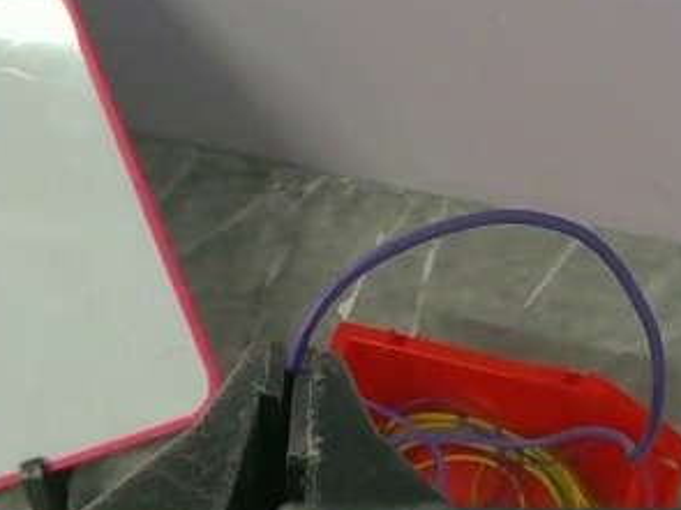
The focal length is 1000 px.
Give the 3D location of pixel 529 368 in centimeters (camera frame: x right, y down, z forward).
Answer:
(9.2, 5.5, 48.7)

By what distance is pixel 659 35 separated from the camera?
1.506 feet

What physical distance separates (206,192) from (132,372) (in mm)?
177

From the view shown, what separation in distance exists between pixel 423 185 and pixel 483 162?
0.057 metres

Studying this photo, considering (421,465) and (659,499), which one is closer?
(659,499)

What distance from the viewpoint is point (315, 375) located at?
0.128m

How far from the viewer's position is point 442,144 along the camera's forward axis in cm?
60.2

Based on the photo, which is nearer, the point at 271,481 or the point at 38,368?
the point at 271,481

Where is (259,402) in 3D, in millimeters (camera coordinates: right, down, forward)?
(-10, 17, 118)

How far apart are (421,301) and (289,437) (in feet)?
1.649

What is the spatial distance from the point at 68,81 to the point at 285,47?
12.7 cm

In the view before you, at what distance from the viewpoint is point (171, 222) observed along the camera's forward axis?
691 millimetres

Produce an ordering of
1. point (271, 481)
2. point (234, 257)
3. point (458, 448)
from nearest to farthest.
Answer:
point (271, 481)
point (458, 448)
point (234, 257)

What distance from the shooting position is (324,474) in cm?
9.4

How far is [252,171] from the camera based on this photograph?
694 mm

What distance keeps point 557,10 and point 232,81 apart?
237mm

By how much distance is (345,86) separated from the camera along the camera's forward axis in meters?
0.593

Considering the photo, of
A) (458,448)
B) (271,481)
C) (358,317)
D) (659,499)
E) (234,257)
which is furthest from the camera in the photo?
(234,257)

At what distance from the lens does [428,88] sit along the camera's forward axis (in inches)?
22.12

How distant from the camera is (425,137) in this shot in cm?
60.2

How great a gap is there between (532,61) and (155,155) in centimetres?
31.8

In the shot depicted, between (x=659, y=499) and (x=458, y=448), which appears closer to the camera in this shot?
(x=659, y=499)

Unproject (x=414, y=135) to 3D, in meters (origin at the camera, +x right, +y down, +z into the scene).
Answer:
(0.044, -0.072, 0.605)
